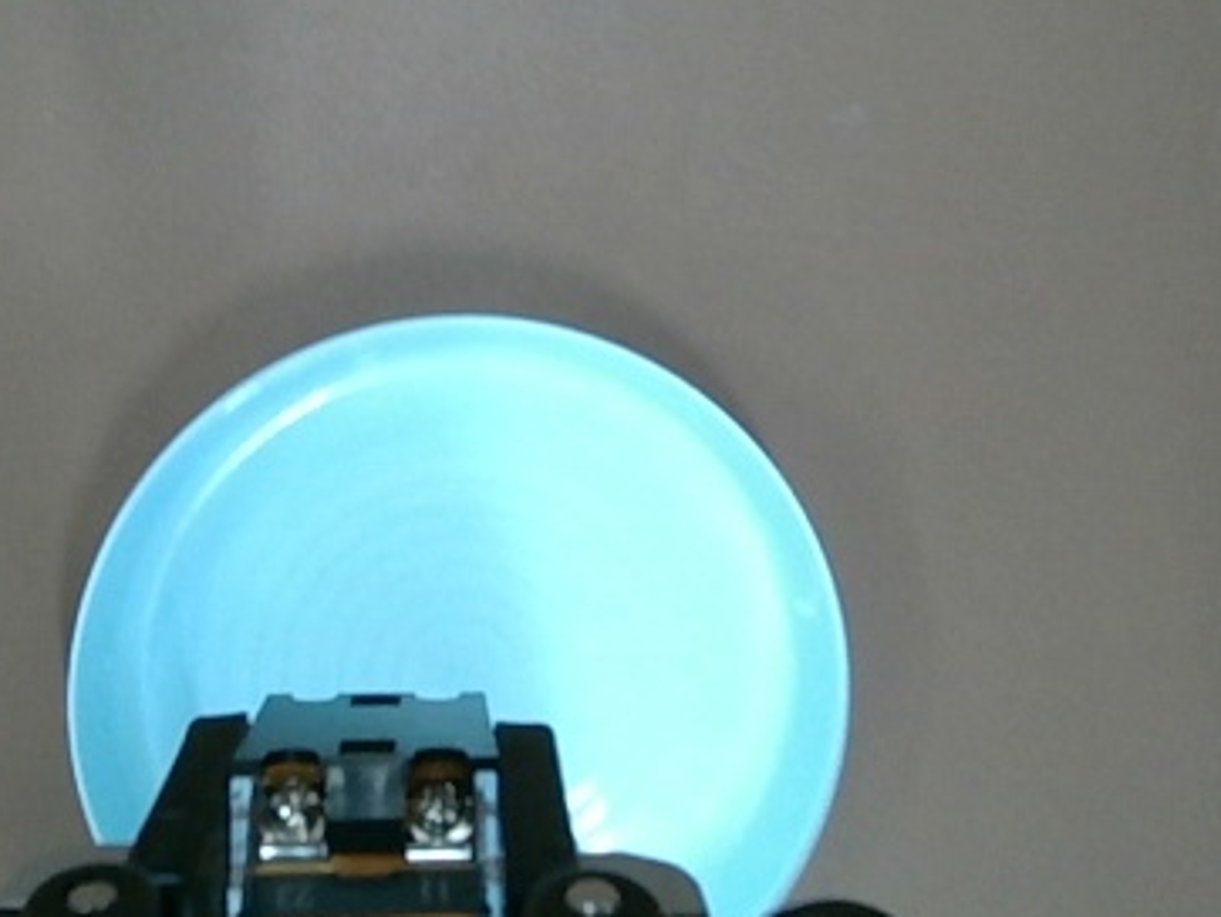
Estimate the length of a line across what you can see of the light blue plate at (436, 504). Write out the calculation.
Physical span ≈ 17.9 cm
Edge pixels: (102, 549), (846, 660)
Apparent span = sqrt((846 - 102)^2 + (660 - 549)^2) = 752 px
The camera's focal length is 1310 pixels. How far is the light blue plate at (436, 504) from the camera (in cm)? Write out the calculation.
Distance from the camera = focal length * physical span / apparent span = 1310 * 17.9 / 752 = 31.2 cm
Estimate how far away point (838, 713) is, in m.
0.316
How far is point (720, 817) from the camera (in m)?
0.325
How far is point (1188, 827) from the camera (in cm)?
34.7
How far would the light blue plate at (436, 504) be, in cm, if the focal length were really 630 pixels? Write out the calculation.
Distance from the camera = focal length * physical span / apparent span = 630 * 17.9 / 752 = 15.0 cm
